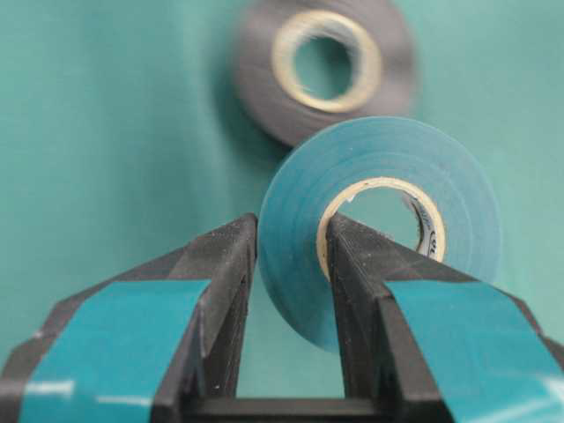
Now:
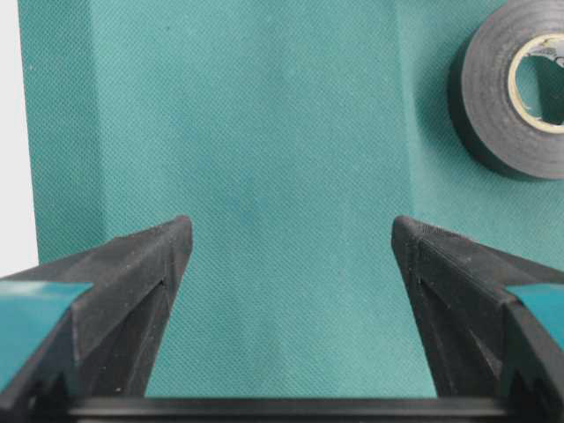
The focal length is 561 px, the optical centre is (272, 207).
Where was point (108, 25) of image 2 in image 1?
out of view
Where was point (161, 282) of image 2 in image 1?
on the gripper
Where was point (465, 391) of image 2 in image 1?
on the gripper
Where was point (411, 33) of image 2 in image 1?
[201, 24]
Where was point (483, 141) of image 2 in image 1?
[266, 124]
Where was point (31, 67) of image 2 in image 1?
out of view
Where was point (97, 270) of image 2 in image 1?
on the gripper
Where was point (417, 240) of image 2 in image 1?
on the gripper
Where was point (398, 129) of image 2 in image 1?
[196, 118]
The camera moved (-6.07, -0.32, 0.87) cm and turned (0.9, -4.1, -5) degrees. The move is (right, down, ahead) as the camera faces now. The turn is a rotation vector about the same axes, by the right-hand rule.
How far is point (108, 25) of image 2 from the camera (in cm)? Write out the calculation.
Same point in image 1: out of view, so can't triangulate
Depth by eye ≈ 21.8 cm
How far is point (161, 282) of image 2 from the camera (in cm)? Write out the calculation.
Same point in image 1: it moves with the camera, so can't triangulate
Depth by eye ≈ 14.6 cm
